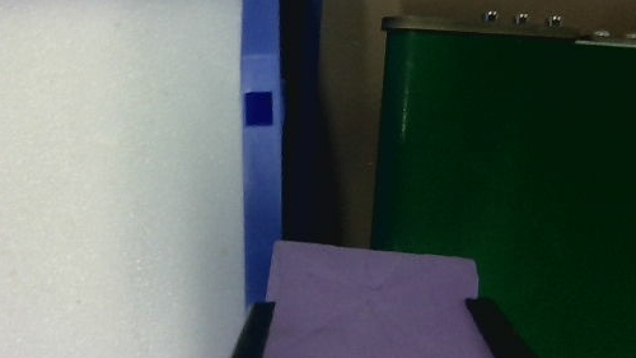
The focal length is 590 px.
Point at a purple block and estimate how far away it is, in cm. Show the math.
Pixel: (375, 343)
Endpoints: (270, 334), (480, 334)
Size in the image = 480 - 270 = 210 px
Real size ≈ 4.8 cm
Depth = focal length × real size / size in the image = 590 × 4.8 / 210 = 13.5 cm
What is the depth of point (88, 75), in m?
0.277
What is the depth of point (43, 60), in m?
0.276
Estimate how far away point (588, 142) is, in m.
0.253
